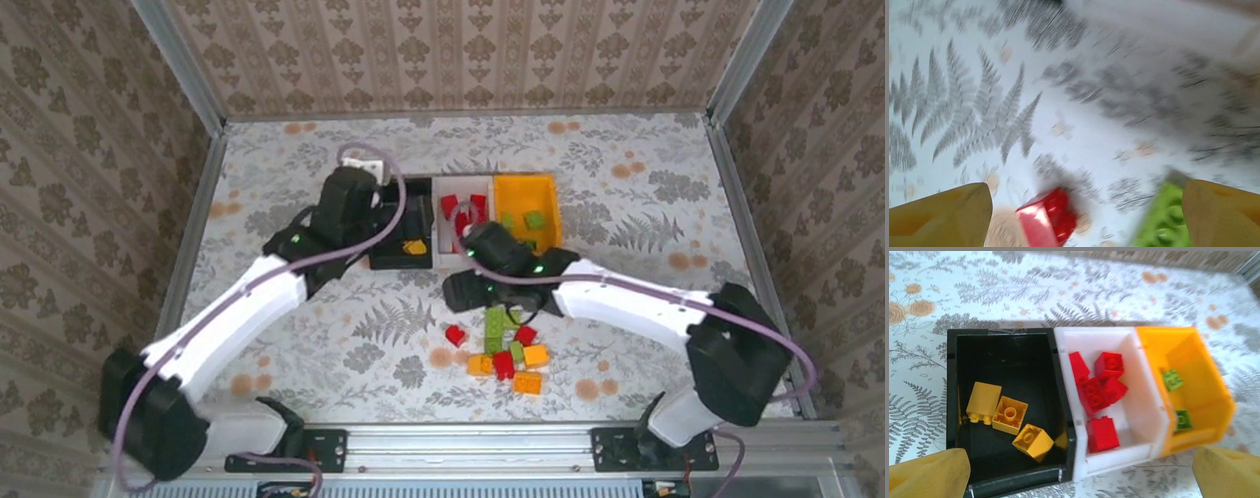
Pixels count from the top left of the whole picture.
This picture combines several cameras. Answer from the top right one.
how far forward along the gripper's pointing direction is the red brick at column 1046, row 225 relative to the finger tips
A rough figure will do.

approximately 4 cm

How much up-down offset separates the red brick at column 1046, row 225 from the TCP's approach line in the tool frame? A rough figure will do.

down: 7 cm

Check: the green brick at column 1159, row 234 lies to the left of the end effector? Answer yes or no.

no

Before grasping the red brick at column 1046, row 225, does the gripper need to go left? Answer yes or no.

yes

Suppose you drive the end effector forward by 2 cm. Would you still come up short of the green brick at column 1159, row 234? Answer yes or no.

yes

